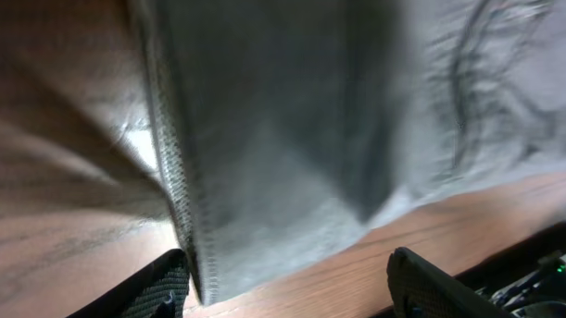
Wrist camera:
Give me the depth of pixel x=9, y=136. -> 2.7 inches
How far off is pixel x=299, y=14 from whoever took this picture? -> 3.2 inches
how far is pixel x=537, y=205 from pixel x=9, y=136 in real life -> 15.2 inches
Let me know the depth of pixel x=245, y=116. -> 3.5 inches
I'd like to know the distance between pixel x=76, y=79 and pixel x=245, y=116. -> 1.6 inches
